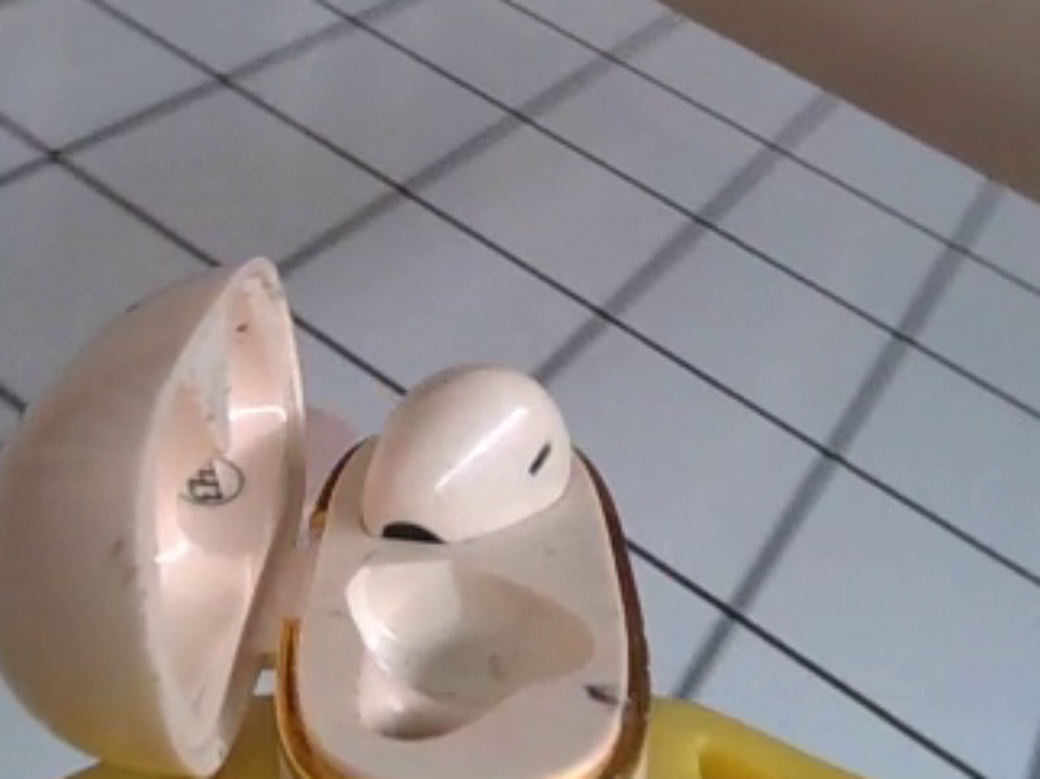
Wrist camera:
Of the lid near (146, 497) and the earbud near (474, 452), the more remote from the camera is the earbud.
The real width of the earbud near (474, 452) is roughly 1.5 centimeters.
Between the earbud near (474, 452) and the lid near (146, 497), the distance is 3.1 centimeters.
